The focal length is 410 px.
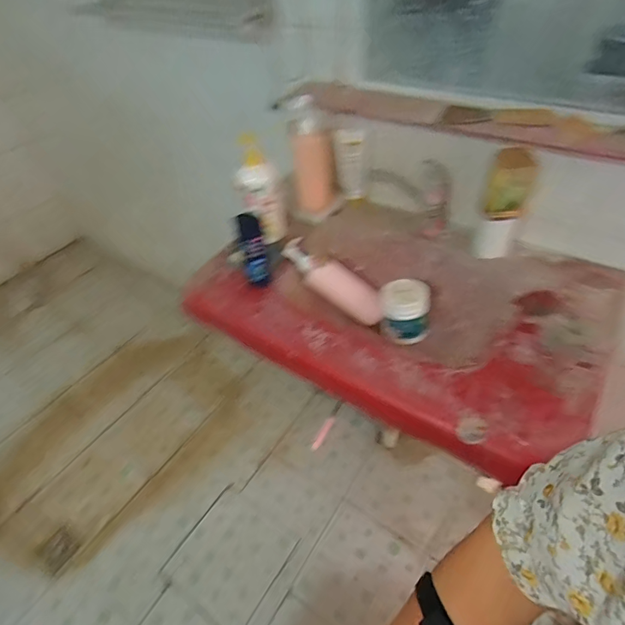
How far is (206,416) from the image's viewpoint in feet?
5.119

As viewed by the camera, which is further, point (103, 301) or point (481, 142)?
point (103, 301)

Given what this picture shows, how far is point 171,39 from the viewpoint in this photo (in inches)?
41.77

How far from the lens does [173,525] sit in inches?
51.33

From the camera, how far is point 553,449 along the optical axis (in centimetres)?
57.6

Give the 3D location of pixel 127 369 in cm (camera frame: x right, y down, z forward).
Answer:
(-75.3, 23.3, 167.1)

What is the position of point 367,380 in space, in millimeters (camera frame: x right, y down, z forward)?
(95, 118, 710)

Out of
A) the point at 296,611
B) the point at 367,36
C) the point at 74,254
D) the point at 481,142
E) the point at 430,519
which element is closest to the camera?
the point at 481,142

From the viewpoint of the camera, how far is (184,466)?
4.721 feet

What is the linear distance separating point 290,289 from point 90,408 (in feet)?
3.575

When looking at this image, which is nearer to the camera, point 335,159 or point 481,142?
point 481,142

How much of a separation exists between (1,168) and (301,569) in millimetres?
2020

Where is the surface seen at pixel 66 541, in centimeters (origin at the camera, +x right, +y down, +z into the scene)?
(-75.0, 69.9, 124.7)

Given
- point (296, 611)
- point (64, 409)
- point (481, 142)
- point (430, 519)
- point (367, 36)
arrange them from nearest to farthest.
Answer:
1. point (481, 142)
2. point (367, 36)
3. point (296, 611)
4. point (430, 519)
5. point (64, 409)

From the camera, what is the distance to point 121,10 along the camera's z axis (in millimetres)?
1043

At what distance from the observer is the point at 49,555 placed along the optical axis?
48.02 inches

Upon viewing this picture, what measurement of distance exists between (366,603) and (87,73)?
5.693 ft

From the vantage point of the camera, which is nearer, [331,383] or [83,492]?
[331,383]

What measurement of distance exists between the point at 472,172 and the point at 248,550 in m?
1.196

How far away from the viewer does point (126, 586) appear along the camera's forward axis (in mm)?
1183

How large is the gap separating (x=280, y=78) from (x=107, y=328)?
5.127 ft

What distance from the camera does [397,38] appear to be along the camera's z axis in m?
0.828

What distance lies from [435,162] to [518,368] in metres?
0.438
